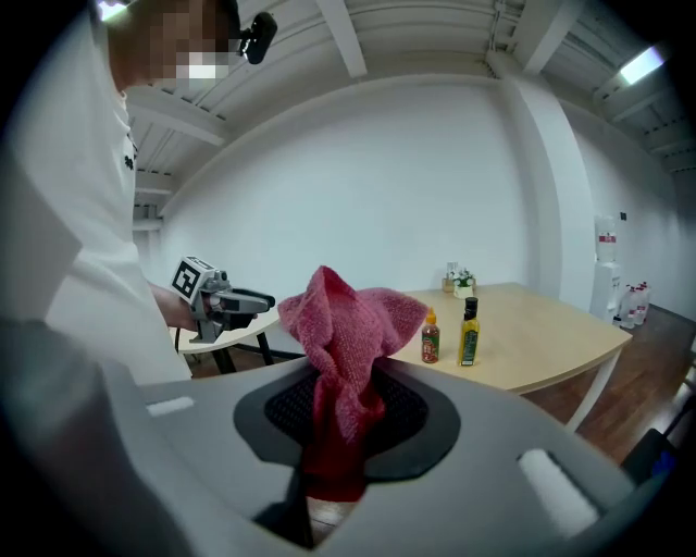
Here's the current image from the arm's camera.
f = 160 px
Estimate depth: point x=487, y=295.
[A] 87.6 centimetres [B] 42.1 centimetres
A

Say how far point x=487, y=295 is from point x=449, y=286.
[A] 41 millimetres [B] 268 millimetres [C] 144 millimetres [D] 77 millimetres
B

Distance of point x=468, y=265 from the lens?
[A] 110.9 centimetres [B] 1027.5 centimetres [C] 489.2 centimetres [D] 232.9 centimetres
A

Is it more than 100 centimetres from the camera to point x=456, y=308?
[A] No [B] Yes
A

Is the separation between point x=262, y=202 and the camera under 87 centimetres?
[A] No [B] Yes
A

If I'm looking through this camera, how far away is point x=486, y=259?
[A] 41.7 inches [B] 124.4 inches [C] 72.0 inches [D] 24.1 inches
A

